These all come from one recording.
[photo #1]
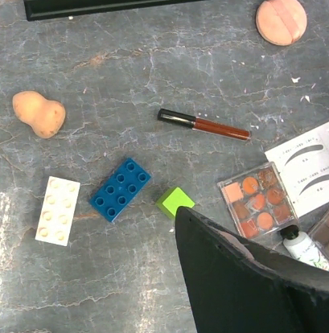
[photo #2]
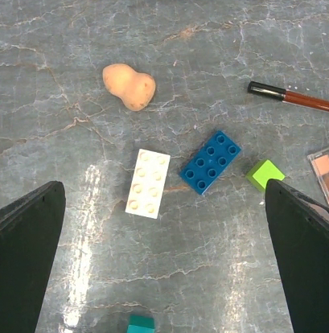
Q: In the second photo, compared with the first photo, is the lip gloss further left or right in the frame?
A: right
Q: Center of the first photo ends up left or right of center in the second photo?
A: right
